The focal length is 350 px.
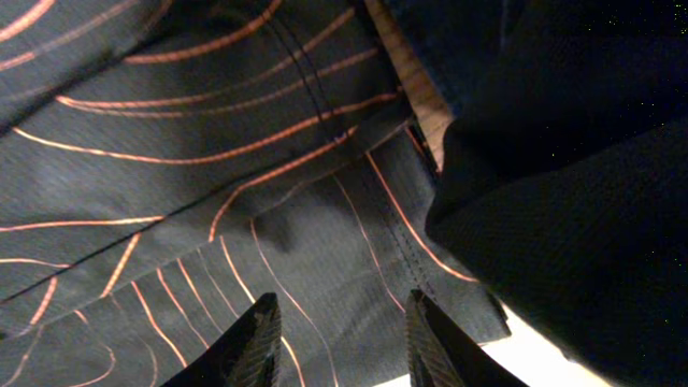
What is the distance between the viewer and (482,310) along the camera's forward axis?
0.409 ft

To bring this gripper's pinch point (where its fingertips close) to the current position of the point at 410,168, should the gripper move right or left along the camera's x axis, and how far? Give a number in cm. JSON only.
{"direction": "right", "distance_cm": 2.1}

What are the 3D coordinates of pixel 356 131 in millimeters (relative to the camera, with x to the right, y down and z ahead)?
(5, -18, 102)

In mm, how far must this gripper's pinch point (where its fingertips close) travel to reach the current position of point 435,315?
28

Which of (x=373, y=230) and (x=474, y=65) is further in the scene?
(x=373, y=230)

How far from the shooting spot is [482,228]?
0.062 m

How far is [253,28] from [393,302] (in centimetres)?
9.6

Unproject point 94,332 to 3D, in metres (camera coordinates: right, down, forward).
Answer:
(-0.089, 0.051, 0.124)

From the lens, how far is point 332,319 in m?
0.123

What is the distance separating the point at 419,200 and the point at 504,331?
65 mm

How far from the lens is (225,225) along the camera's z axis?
0.363 feet

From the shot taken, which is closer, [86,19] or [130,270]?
[86,19]

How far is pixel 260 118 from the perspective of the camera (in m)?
0.100

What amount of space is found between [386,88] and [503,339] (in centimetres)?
10.4

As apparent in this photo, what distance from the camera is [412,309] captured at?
86 millimetres

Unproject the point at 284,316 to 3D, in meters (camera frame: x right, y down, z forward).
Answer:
(-0.020, 0.044, 0.123)

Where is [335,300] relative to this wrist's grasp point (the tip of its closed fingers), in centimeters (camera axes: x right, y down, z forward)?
(-0.1, 0.2, 2.5)

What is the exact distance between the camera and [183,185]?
4.15 inches

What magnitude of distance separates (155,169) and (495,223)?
93mm

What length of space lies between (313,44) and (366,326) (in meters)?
0.094

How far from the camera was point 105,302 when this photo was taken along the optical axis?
4.71 inches

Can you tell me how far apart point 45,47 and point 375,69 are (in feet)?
0.285

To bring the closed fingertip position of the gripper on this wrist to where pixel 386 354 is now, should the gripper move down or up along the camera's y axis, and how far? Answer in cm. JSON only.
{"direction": "down", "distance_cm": 2.5}

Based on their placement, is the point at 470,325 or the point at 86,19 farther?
the point at 470,325

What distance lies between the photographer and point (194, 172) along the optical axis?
0.104 metres
